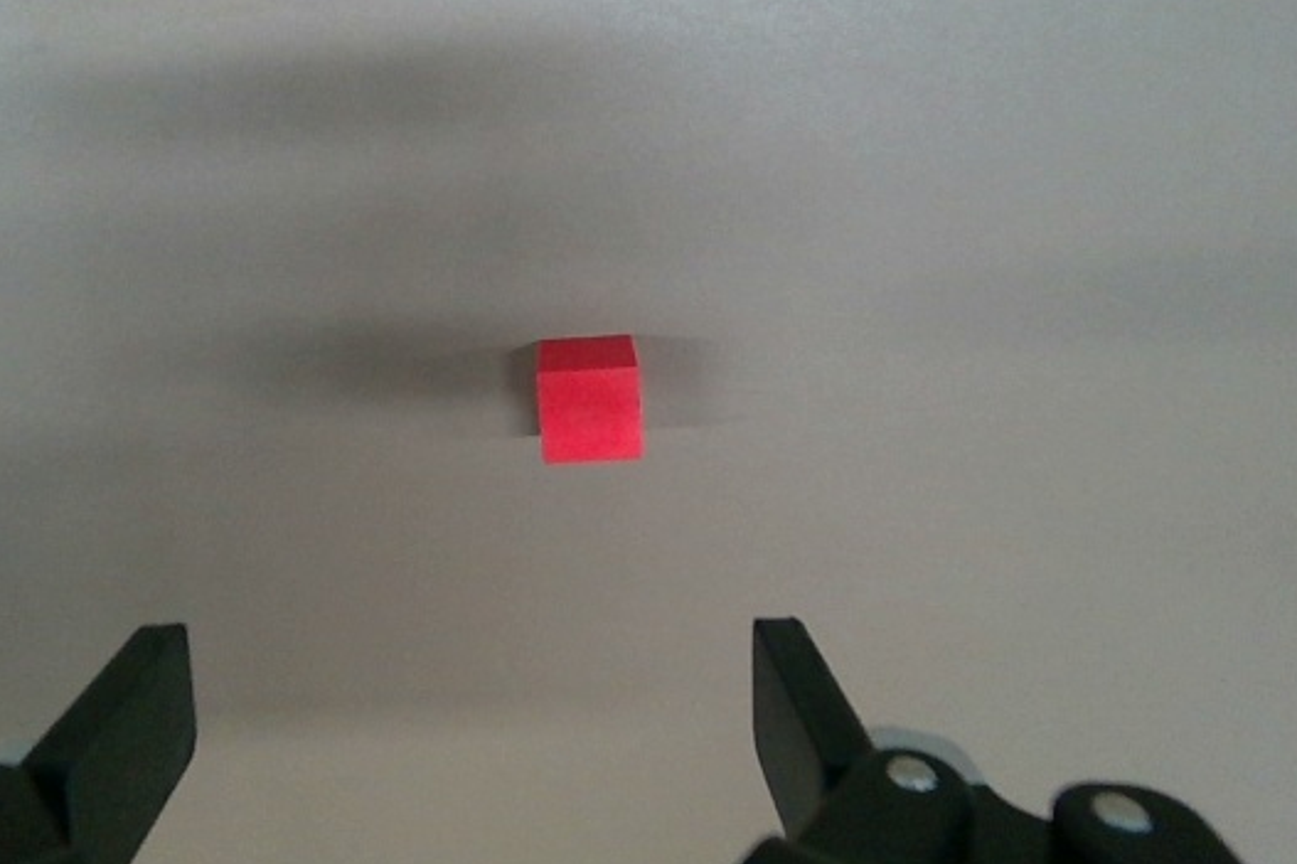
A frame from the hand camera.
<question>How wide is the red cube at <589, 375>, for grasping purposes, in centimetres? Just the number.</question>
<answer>3.6</answer>
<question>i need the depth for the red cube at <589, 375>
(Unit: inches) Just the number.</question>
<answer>12.9</answer>
